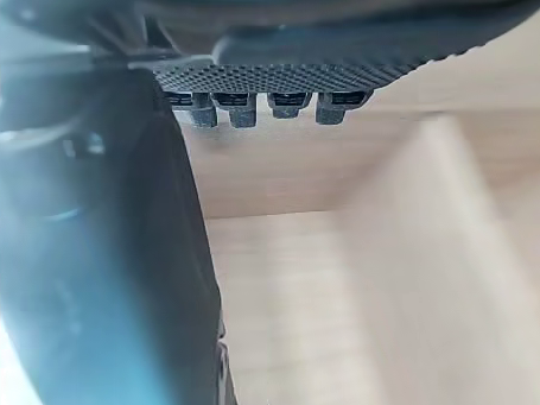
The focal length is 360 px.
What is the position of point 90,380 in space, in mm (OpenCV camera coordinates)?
(-31, 31, 63)

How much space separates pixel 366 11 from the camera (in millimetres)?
50

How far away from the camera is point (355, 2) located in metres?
0.049

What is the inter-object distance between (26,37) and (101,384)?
5.6cm

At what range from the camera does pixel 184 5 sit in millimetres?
47

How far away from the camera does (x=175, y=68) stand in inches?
2.47

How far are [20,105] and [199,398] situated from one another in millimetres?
64

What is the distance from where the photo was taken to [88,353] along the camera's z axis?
61 mm

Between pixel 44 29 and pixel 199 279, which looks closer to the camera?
pixel 44 29

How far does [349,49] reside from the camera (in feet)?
0.194

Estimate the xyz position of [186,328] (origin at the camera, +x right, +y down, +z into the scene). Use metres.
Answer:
(-0.016, 0.024, 0.069)

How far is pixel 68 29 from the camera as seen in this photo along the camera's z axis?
4.8 centimetres

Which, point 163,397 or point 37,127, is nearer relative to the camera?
point 37,127

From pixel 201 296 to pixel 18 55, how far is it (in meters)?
0.049

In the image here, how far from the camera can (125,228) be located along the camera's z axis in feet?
0.178

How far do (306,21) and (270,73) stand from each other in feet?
0.065

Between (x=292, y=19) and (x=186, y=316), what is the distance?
5.4 cm

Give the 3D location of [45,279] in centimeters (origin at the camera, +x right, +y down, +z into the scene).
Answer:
(-3.4, 1.2, 5.4)

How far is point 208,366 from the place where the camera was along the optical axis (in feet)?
0.253
